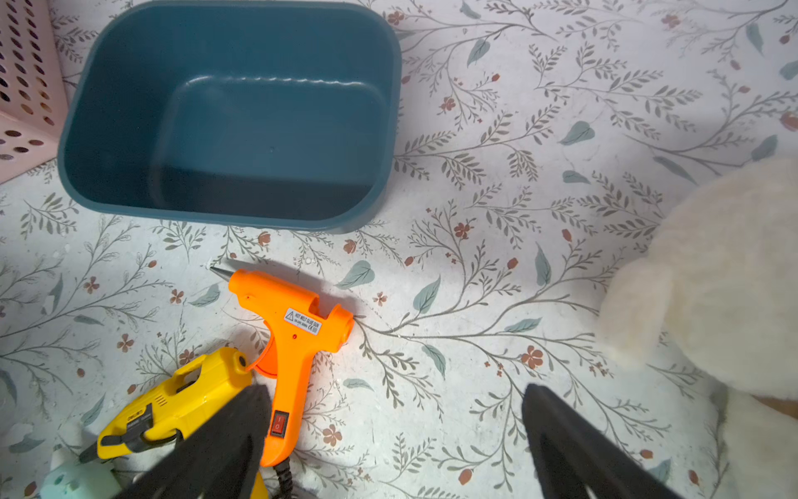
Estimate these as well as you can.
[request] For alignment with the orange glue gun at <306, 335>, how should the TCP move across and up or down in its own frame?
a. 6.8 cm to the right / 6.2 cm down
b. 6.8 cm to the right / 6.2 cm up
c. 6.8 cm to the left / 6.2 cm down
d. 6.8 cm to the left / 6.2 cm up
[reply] c
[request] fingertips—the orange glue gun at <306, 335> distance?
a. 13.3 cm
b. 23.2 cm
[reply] a
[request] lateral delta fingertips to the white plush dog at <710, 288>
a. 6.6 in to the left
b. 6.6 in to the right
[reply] b
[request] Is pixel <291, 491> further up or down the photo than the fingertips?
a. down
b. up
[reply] a
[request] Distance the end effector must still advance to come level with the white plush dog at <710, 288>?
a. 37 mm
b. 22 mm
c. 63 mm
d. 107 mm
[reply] c
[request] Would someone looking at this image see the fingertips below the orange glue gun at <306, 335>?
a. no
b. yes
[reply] b
